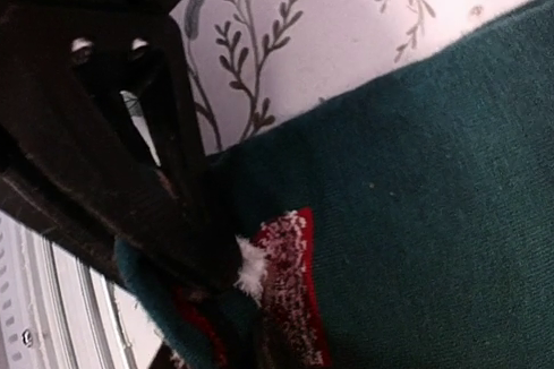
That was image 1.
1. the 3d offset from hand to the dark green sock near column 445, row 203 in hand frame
4.7 centimetres to the right, 4.2 centimetres up and 0.3 centimetres back in the gripper frame.
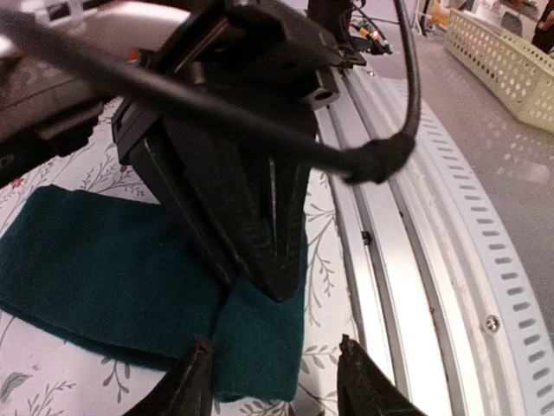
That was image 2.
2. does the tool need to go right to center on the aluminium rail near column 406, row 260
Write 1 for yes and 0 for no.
1
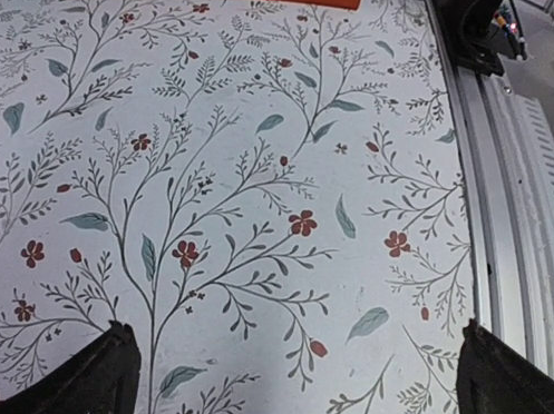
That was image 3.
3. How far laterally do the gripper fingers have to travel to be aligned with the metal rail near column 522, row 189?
Roughly 19.2 centimetres to the right for the metal rail near column 522, row 189.
